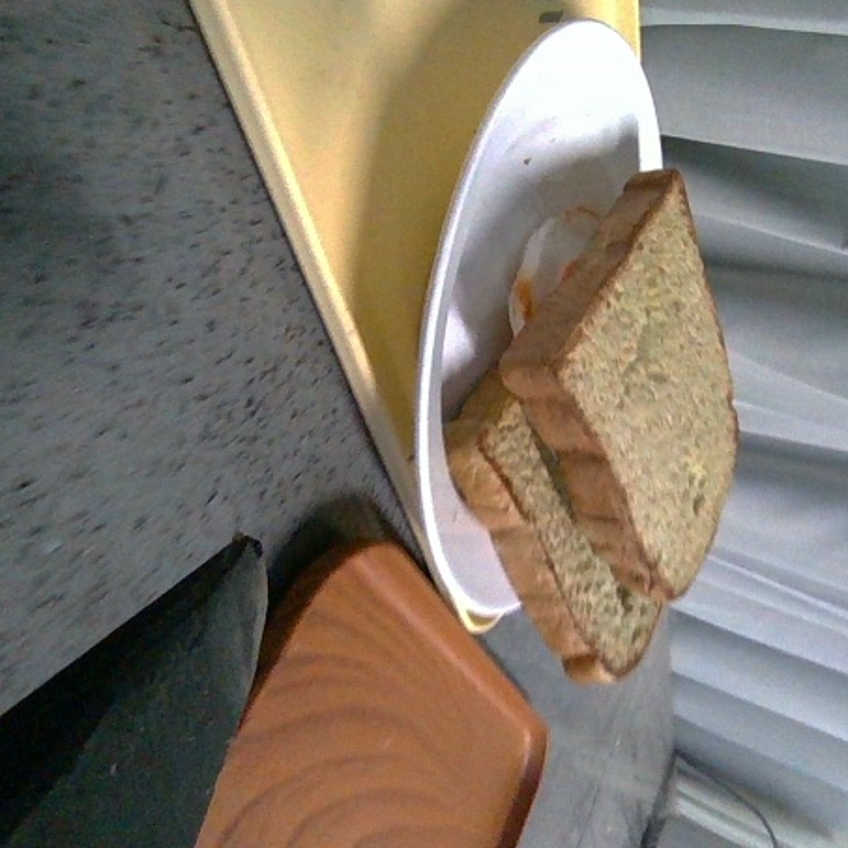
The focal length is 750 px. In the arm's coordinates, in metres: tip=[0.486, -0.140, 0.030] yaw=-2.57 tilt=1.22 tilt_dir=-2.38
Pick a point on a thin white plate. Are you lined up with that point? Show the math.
Thin white plate: pixel (566, 131)
Spot straight below the gripper: (35, 451)
Offset right in the image: about 0.191 m
Offset up in the image: about 0.058 m
Image right, in the arm's axes = (cos(yaw), sin(yaw)) = (cos(-2.57), sin(-2.57)) = (-0.841, -0.541)
Image up, in the arm's axes = (-sin(yaw), cos(yaw)) = (0.541, -0.841)
Move = offset right * image right + offset up * image up = 0.191 * (-0.841, -0.541) + 0.058 * (0.541, -0.841) = (-0.129, -0.152) m
New position = tip + move = (0.486, -0.140) + (-0.129, -0.152) = (0.357, -0.292) m
Distance to move = sqrt((-0.129)^2 + (-0.152)^2) = 0.199 m
Lined up (within 0.02 m)? 0.199 >= 0.02, so no
